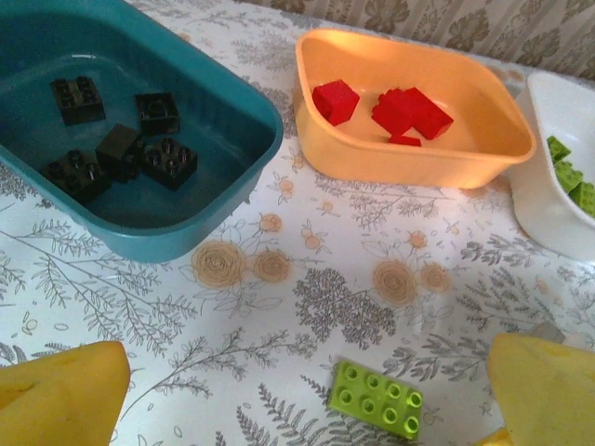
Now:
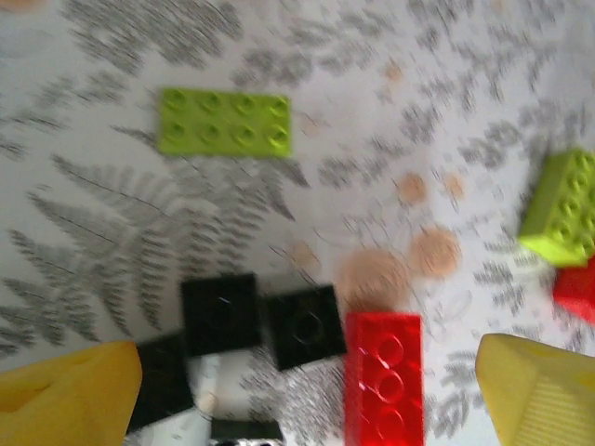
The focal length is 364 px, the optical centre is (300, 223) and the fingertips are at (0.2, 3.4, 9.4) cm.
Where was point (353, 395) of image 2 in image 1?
out of view
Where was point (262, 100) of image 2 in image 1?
[404, 390]
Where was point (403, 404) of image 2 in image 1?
out of view
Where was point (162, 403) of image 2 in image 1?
out of view
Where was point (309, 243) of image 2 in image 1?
out of view
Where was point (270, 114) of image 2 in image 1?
[408, 404]
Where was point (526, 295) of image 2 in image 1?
out of view
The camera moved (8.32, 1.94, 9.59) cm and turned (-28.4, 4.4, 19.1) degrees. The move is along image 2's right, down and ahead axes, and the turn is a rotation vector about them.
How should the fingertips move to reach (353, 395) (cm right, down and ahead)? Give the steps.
In image 1: out of view, so can't triangulate
Depth ≈ 16.1 cm
Right of the camera = (x − centre x) × depth / focal length = (353 − 300) × 16.1 / 364 = 2.3 cm
Down from the camera = (y − centre y) × depth / focal length = (395 − 223) × 16.1 / 364 = 7.6 cm
Offset = (right, down, depth) − fingertips = (2.3, 7.6, 16.1) − (0.2, 3.4, 9.4) = (2.1, 4.2, 6.7) cm
Between the fingers? no
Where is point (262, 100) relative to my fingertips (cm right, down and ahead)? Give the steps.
In image 1: (404, 390)
Lens distortion: small
Without the rotation = (404, 390) rotated by (28.4, -4.4, -19.1) degrees = (384, 167)
Disparity in x = 384 − 262 = 122 px
Pixels from centre = 384 − 300 = 84 px
Depth = (focal length × move right − pixels from centre × move ahead) / disparity = (364 × 8.32 − 84 × 9.59) / 122 = (3028.48 − 805.56) / 122 = 2222.92 / 122 = 18.2 cm
Right of the camera = (x − centre x) × depth / focal length = (262 − 300) × 18.2 / 364 = -1.9 cm
Down from the camera = (y − centre y) × depth / focal length = (100 − 223) × 18.2 / 364 = -6.1 cm
Offset = (right, down, depth) − fingertips = (-1.9, -6.1, 18.2) − (0.2, 3.4, 9.4) = (-2.1, -9.5, 8.8) cm
Between the fingers? no
